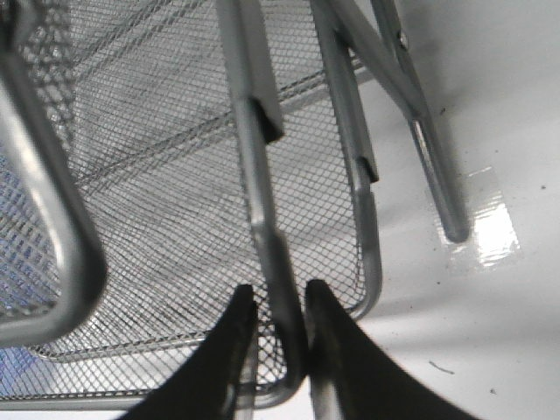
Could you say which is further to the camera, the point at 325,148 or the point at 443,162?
the point at 325,148

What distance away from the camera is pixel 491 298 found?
0.185 metres

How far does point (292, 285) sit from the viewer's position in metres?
0.096

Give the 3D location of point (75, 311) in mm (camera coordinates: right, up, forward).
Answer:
(-32, -18, 68)

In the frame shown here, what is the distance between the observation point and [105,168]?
307 millimetres

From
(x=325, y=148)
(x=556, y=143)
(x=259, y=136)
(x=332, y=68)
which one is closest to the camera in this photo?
(x=259, y=136)

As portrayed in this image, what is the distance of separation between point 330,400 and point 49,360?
24.8cm

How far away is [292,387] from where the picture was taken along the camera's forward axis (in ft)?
0.345

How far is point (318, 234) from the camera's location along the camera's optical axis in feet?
0.759

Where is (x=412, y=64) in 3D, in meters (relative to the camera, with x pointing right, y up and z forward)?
(0.064, 0.065, 0.206)

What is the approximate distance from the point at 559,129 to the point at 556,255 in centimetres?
5.1

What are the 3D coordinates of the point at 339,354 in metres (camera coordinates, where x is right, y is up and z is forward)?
(0.011, -0.028, 0.077)

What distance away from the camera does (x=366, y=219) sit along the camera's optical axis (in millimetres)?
150

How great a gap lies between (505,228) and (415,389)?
0.142 m

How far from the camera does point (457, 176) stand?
0.197 meters

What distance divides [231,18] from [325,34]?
66mm

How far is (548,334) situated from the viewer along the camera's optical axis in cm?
17.3

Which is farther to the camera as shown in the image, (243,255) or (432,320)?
(243,255)

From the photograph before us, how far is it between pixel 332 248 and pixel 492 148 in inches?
3.51

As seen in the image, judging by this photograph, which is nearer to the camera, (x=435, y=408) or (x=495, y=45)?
(x=435, y=408)

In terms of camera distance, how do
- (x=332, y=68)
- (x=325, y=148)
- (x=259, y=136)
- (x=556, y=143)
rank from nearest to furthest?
(x=259, y=136)
(x=332, y=68)
(x=556, y=143)
(x=325, y=148)

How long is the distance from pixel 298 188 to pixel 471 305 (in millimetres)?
101

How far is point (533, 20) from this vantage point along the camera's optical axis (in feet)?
0.612
